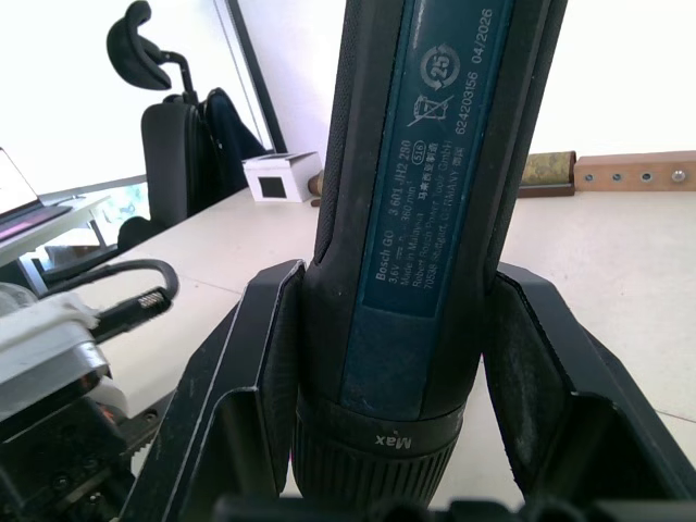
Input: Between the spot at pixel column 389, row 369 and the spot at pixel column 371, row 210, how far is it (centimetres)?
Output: 2.9 cm.
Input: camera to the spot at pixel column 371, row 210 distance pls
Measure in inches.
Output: 2.8 in.
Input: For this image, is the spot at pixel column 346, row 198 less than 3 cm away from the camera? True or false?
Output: False.
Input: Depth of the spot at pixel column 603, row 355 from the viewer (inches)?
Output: 2.5 in.
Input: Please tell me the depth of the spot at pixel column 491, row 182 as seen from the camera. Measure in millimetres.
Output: 68 mm.
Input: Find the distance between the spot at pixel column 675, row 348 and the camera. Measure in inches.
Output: 11.6 in.
